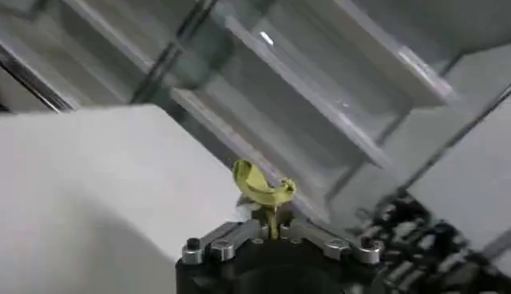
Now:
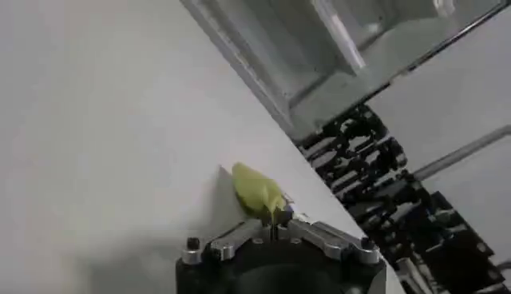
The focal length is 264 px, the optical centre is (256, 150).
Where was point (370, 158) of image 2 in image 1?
[424, 244]
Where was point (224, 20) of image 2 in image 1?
[254, 137]
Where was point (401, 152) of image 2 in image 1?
[457, 234]
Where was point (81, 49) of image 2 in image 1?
[161, 271]
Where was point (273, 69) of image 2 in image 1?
[304, 169]
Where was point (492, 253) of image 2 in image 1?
out of view
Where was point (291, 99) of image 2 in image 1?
[327, 193]
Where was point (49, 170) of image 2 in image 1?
out of view
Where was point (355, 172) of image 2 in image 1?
[412, 262]
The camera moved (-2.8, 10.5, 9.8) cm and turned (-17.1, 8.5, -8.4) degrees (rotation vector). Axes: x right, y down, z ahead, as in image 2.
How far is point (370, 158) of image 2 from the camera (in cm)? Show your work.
Same point in image 1: (424, 244)
Lens distortion: small
With the camera's turn undone = (424, 244) rotated by (17.1, -8.5, 8.4) degrees = (357, 176)
Parallax in y = 176 - 158 = 18 px
Pixels from centre = 176 - 150 = 26 px
Depth = (focal length * move down - pixels from centre * move ahead) / parallax = (264 * 10.5 - 26 * 9.8) / 18 = (2772 - 254.8) / 18 = 2517.2 / 18 = 139.8 cm
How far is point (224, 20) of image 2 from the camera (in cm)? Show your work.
Same point in image 1: (254, 137)
Lens distortion: small
With the camera's turn undone = (254, 137) rotated by (17.1, -8.5, 8.4) degrees = (221, 51)
Parallax in y = 51 - 20 = 31 px
Pixels from centre = 51 - 150 = -99 px
Depth = (focal length * move down - pixels from centre * move ahead) / parallax = (264 * 10.5 - (-99) * 9.8) / 31 = (2772 - (-970.2)) / 31 = 3742.2 / 31 = 120.7 cm
